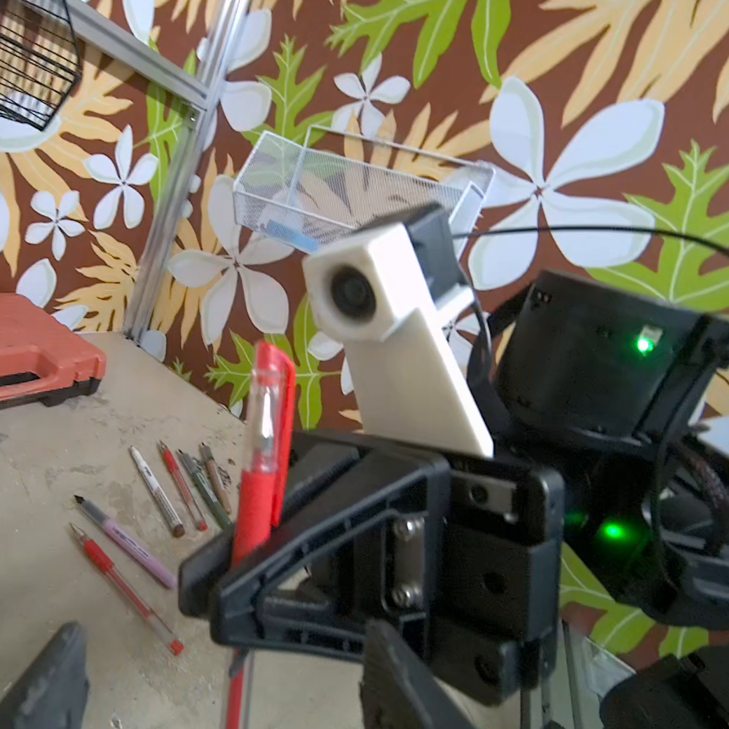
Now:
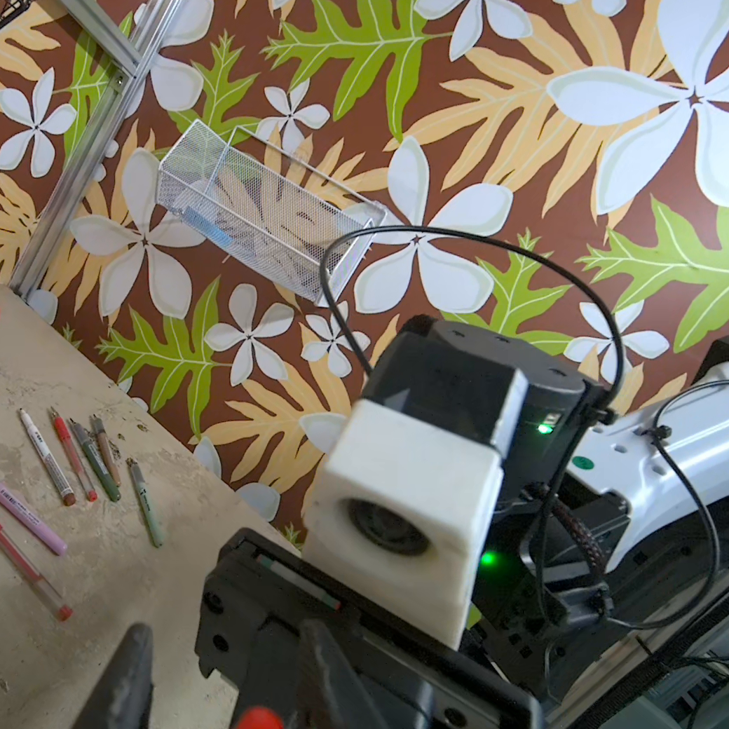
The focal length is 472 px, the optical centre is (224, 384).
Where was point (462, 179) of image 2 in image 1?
[587, 106]
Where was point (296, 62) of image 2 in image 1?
[364, 40]
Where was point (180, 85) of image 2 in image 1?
[250, 104]
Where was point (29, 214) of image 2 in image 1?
[129, 263]
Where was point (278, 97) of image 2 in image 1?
[350, 82]
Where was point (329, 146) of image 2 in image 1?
[415, 116]
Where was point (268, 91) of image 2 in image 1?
[339, 80]
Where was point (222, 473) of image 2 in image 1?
hidden
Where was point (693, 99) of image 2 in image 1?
out of view
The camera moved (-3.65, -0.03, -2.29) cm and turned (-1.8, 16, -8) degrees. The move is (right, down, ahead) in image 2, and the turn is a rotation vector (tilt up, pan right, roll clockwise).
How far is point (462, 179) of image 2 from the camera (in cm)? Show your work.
Match in image 1: (587, 106)
Lens distortion: small, but non-square pixels can throw off triangulation
Depth ≈ 61.5 cm
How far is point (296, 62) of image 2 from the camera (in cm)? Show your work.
Match in image 1: (364, 40)
Lens distortion: small, but non-square pixels can throw off triangulation
Depth ≈ 67.2 cm
